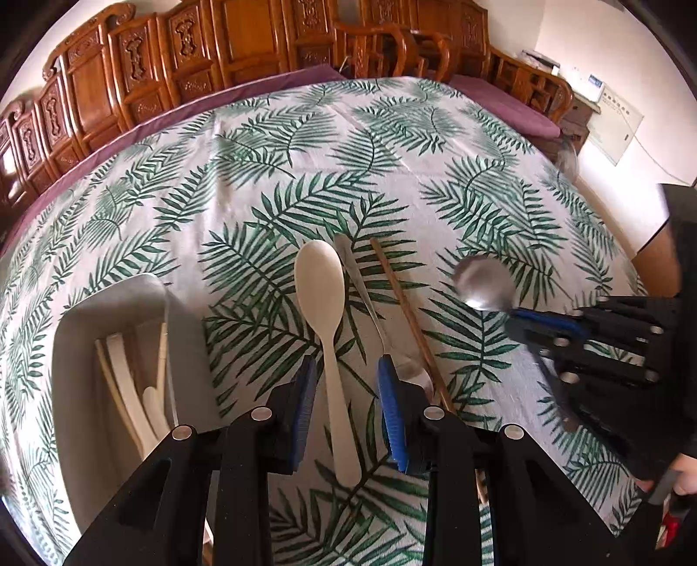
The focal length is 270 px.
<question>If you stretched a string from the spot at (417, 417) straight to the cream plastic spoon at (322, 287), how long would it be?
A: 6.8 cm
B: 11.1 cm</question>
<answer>B</answer>
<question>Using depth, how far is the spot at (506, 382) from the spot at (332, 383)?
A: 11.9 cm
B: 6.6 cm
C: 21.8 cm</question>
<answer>A</answer>
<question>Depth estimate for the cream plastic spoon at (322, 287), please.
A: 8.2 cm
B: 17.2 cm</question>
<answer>B</answer>
